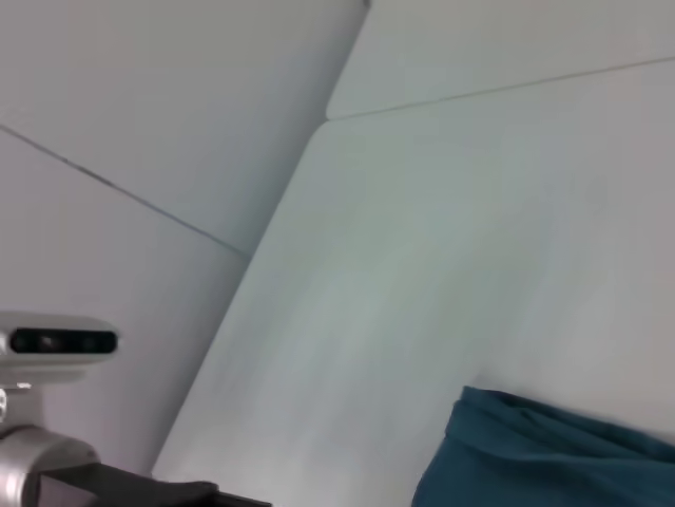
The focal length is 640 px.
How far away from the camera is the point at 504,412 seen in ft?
1.335

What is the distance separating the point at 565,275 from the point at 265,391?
35.8 centimetres

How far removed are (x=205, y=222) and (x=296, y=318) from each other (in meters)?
0.277

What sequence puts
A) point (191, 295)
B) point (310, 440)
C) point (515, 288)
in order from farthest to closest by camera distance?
point (191, 295)
point (310, 440)
point (515, 288)

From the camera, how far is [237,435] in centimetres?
68.8

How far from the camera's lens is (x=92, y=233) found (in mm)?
827

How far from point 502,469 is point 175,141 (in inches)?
25.49

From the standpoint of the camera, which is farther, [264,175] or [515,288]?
[264,175]

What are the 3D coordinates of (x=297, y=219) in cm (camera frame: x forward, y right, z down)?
(81.4, -5.8, -4.8)

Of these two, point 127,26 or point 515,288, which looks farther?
point 127,26

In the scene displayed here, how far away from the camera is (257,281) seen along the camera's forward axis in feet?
2.685

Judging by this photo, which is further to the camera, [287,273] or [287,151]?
[287,151]

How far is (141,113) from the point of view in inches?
33.21

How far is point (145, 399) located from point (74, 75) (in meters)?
0.434

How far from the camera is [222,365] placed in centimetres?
78.7

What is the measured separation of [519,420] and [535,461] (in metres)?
0.031

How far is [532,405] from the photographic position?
0.415 meters

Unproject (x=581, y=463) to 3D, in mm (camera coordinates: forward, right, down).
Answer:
(343, 127, 110)

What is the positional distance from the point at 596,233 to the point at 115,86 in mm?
630

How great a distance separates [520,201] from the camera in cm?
52.2

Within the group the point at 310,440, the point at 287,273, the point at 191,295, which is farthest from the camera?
the point at 191,295

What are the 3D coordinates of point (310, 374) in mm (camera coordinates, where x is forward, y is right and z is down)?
(634, -32, 117)

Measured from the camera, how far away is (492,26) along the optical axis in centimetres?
67.3
